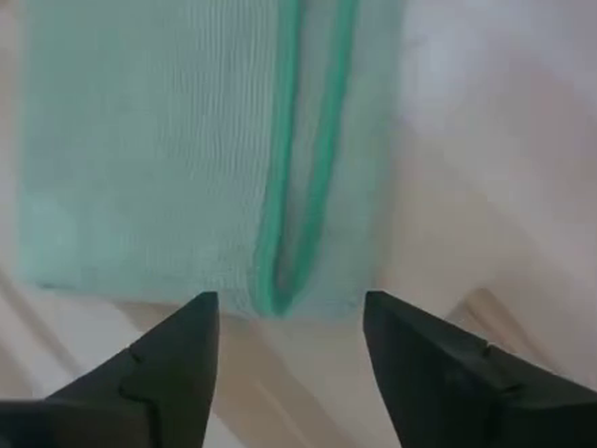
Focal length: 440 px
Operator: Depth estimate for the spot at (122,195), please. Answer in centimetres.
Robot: 18.1
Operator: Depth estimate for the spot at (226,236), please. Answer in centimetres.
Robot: 17.6
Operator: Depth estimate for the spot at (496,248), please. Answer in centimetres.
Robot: 16.3
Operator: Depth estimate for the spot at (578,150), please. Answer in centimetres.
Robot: 15.8
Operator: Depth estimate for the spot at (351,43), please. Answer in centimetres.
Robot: 16.5
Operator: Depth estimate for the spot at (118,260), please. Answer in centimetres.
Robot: 18.3
